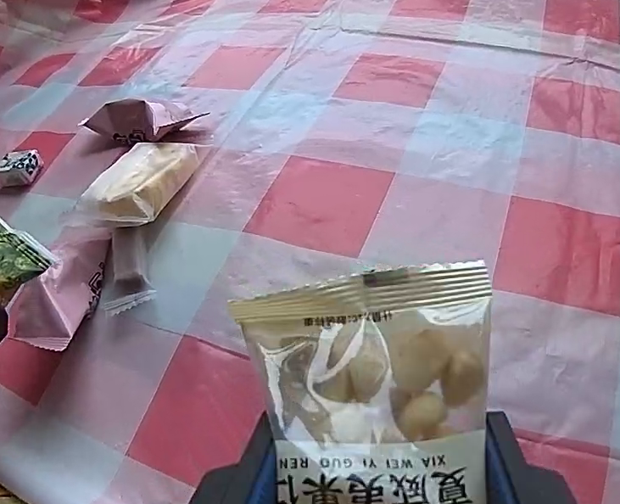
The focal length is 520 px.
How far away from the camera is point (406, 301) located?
0.12m

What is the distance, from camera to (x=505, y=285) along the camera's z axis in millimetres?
197

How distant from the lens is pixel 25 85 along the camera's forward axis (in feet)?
1.35

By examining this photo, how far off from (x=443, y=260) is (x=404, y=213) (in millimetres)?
31

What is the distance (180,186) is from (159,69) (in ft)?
0.51

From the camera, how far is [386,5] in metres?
0.36

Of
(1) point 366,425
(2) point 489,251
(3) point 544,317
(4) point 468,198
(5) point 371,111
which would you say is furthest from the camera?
(5) point 371,111

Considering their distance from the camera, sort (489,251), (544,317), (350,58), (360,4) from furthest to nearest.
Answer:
(360,4), (350,58), (489,251), (544,317)

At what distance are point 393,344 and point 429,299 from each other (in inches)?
0.57

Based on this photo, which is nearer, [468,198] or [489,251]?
[489,251]

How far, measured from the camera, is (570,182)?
0.23m

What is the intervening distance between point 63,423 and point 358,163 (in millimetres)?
183

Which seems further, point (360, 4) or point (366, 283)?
point (360, 4)

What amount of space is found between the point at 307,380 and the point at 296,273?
0.10 meters

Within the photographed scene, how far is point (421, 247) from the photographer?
0.22m

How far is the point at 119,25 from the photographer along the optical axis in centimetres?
44.9

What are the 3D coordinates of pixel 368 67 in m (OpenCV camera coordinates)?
(0.034, -0.116, 0.312)

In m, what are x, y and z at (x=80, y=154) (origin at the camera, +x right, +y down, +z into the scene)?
(-0.150, -0.065, 0.313)

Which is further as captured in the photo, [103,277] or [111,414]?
[103,277]

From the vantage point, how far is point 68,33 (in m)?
0.46

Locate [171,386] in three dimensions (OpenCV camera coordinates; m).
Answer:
(-0.055, 0.051, 0.195)

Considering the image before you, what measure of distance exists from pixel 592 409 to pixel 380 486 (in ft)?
0.33

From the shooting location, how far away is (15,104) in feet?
1.28
